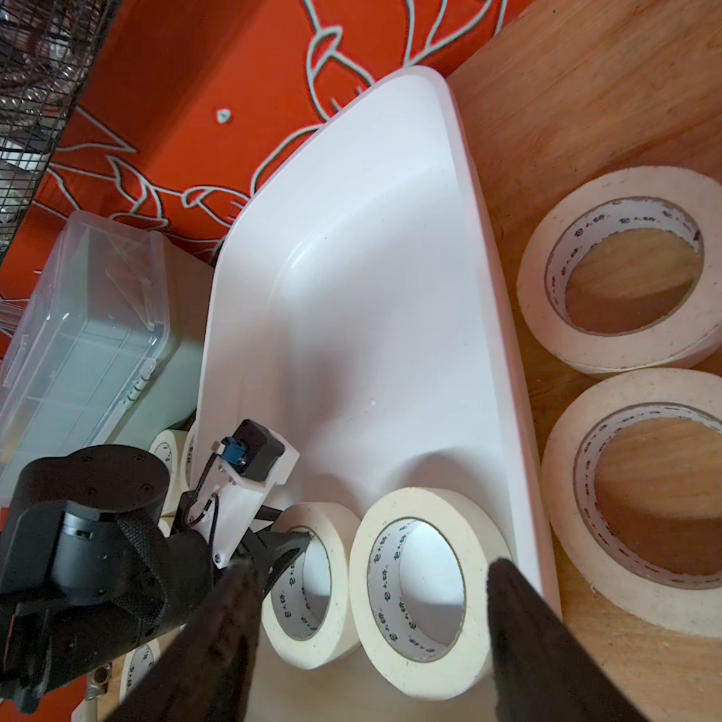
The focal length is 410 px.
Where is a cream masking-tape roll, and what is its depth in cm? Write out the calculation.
Pixel: (653, 197)
Edge pixels: (624, 169), (645, 366)
Apparent span = sqrt((645 - 624)^2 + (366 - 169)^2) = 198 px
True span: about 11.4 cm
Depth = focal length * true span / apparent span = 410 * 11.4 / 198 = 23.6 cm
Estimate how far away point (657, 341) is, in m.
0.21
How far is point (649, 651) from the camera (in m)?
0.21
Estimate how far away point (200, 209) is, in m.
0.60
